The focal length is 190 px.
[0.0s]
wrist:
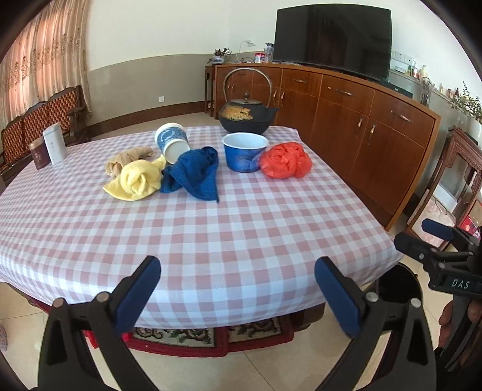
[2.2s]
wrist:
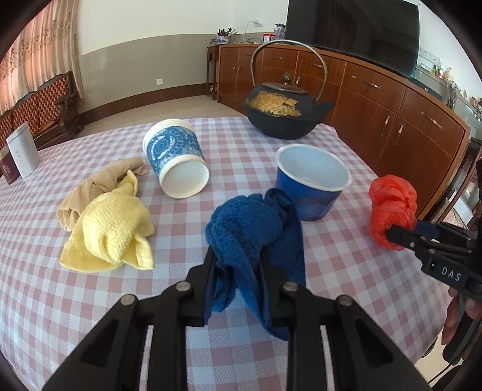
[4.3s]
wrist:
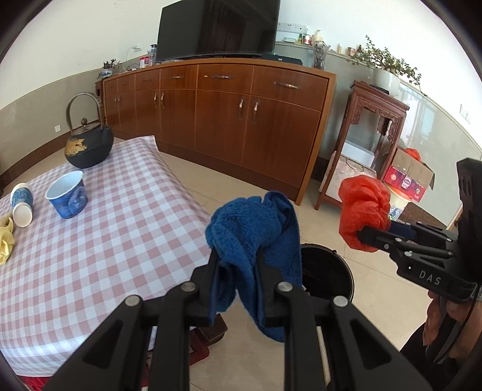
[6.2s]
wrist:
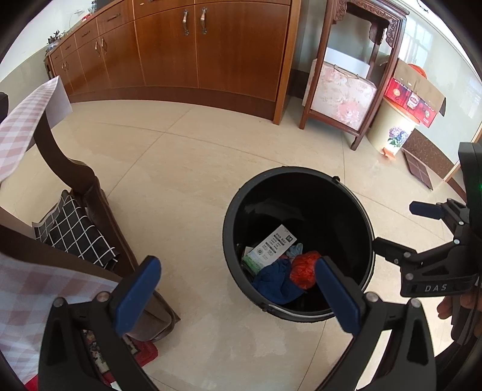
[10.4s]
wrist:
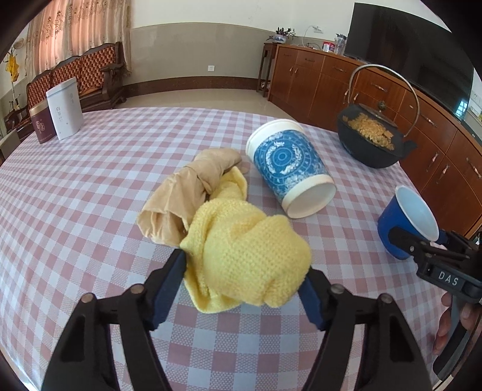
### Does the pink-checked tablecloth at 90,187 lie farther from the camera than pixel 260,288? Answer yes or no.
Yes.

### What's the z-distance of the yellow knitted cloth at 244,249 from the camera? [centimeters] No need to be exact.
The depth is 8cm.

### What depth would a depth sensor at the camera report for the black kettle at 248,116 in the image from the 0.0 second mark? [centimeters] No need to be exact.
Roughly 41cm from the viewpoint.

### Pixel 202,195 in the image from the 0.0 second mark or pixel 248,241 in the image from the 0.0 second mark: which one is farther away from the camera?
It would be pixel 202,195 in the image from the 0.0 second mark.

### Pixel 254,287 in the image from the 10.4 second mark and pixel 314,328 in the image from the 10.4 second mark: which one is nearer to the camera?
pixel 254,287 in the image from the 10.4 second mark

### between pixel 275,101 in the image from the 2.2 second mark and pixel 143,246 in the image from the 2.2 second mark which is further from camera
Pixel 275,101 in the image from the 2.2 second mark is the farther one.

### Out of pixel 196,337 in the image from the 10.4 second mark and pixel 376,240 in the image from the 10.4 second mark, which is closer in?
The nearer one is pixel 196,337 in the image from the 10.4 second mark.

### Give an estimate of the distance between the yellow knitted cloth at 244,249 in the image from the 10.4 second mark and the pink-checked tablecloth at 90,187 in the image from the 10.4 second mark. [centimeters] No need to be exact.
The distance is about 20cm.

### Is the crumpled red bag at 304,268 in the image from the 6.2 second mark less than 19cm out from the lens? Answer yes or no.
No.

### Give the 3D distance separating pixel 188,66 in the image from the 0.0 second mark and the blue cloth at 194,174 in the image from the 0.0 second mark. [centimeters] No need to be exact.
roughly 270cm

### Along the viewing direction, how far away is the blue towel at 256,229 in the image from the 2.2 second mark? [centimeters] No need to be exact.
Roughly 11cm from the viewpoint.

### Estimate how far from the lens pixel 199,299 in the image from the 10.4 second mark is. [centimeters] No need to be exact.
10cm from the camera.

